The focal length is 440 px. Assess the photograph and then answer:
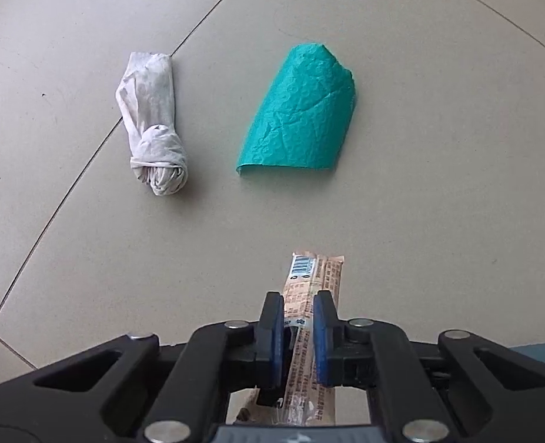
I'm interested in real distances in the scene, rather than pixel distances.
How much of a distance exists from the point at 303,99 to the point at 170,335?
0.757 ft

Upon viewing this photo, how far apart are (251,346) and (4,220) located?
0.34 meters

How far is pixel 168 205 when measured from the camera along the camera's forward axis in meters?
0.37

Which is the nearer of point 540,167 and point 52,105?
point 52,105

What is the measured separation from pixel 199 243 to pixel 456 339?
0.29m

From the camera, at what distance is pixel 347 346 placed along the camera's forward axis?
0.11 m

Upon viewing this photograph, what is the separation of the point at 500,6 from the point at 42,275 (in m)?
0.63

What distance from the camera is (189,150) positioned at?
38.7 centimetres

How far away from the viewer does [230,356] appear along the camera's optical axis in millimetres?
100

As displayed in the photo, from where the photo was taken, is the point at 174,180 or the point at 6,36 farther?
the point at 6,36

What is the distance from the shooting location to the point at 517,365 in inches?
3.11

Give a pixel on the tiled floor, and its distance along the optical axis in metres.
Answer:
[478, 70], 0.454 metres

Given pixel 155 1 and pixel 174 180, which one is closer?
pixel 174 180

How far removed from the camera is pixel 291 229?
0.38 metres

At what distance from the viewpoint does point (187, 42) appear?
41.5 centimetres

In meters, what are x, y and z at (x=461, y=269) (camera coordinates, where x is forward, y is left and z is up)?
(0.389, -0.177, -0.047)

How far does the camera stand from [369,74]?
431 millimetres

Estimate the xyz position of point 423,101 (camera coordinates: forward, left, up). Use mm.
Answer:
(431, -157, 125)
